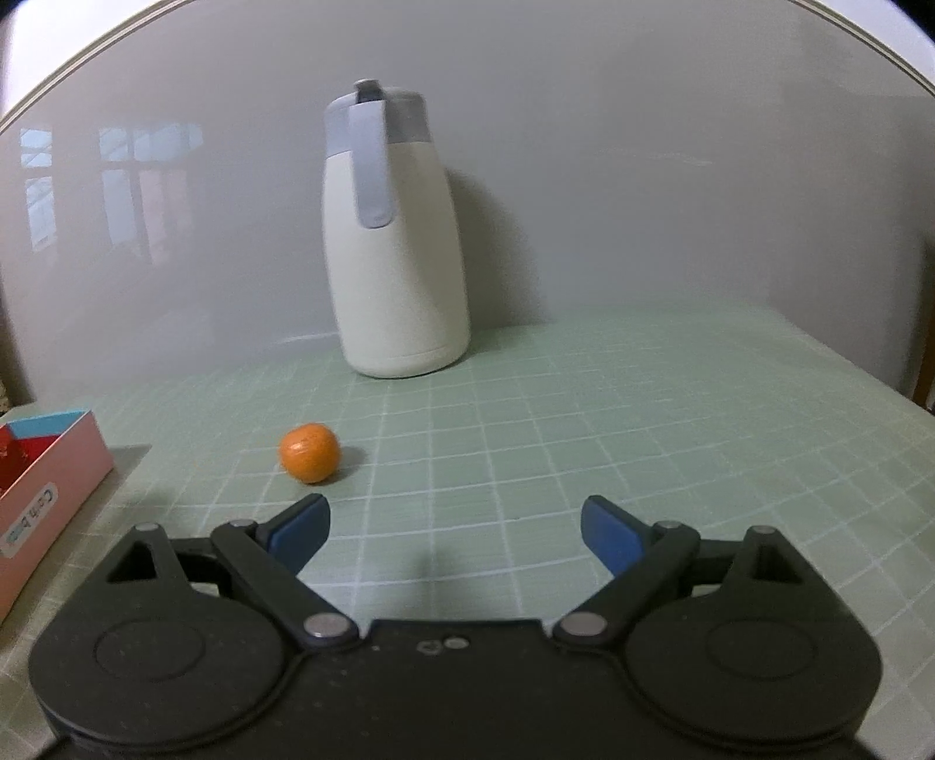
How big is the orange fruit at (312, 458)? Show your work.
Actual size ≈ 3.5 cm
Edge pixels: (297, 427), (323, 479)
Size in pixels = √((323 − 297)² + (479 − 427)²) = 58 px
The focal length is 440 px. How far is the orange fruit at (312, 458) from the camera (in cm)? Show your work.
Depth = focal length × actual size ÷ size in pixels = 440 × 3.5 ÷ 58 = 26.6 cm
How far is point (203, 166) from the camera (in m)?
0.405
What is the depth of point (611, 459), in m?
0.250
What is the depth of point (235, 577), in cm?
7.0
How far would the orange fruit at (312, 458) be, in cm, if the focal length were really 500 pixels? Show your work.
Depth = focal length × actual size ÷ size in pixels = 500 × 3.5 ÷ 58 = 30.2 cm
